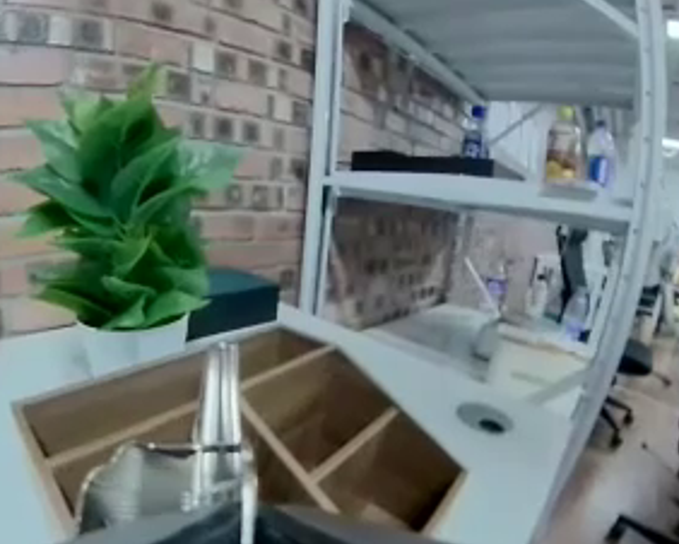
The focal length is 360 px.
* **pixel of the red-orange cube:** no red-orange cube in view
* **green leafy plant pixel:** 124,227
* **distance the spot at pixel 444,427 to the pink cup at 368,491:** can't see any pink cup
